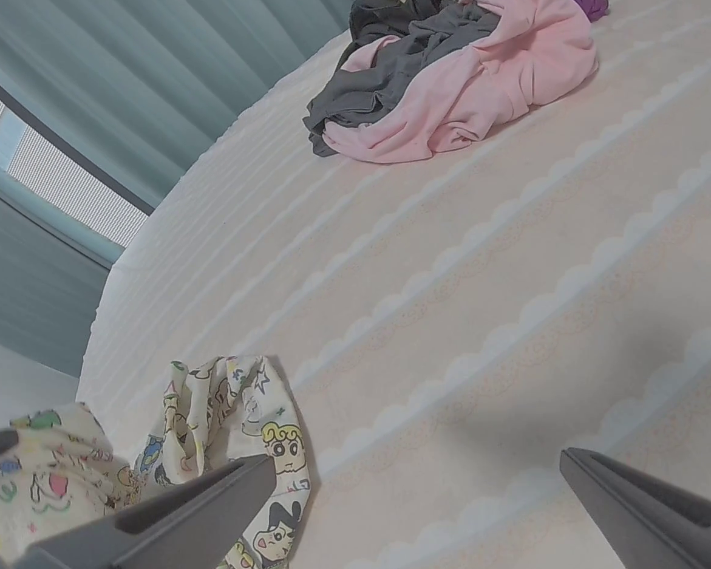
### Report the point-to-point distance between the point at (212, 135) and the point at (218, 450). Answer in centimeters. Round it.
Around 153 centimetres

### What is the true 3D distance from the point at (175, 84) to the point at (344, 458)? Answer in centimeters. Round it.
Around 162 centimetres

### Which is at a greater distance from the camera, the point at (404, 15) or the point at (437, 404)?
The point at (404, 15)

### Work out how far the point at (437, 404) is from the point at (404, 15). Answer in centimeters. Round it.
Around 49 centimetres

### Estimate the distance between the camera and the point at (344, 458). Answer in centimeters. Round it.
Around 19 centimetres

